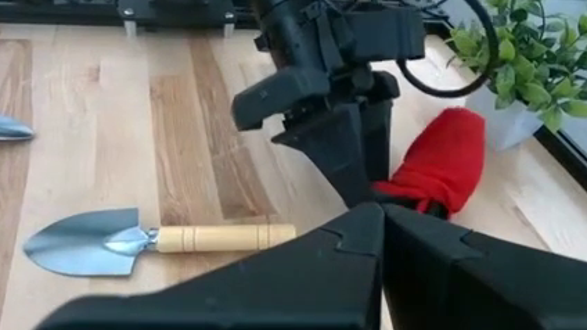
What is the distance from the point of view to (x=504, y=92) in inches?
14.42

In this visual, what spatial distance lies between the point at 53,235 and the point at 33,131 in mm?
113

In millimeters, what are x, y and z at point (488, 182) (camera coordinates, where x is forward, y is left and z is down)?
(416, -187, 17)

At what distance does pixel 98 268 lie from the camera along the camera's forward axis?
0.30 m

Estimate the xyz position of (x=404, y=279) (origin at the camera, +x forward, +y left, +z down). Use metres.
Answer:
(0.081, -0.020, 0.021)

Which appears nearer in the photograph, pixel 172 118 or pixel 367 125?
pixel 367 125

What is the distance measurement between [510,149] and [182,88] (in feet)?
1.13

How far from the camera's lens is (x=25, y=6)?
48.1 cm

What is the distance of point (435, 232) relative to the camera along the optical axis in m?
0.08

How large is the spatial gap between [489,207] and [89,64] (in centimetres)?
40.4

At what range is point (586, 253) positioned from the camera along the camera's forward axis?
0.37 m

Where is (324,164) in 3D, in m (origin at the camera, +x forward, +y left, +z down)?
(0.307, -0.022, -0.001)

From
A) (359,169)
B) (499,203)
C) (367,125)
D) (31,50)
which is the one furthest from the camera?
(31,50)

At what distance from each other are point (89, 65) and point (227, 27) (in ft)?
0.52

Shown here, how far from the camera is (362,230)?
78 mm

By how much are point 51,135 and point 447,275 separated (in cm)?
38.5

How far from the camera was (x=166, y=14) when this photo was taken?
0.50 metres

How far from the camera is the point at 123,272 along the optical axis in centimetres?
29.9

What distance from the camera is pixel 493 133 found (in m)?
0.45

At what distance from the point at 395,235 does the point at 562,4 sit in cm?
414.6

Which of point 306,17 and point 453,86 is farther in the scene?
point 453,86

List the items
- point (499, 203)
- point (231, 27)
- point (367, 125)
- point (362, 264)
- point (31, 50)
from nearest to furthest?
point (362, 264)
point (367, 125)
point (499, 203)
point (31, 50)
point (231, 27)

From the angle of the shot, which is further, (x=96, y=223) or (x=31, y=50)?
(x=31, y=50)
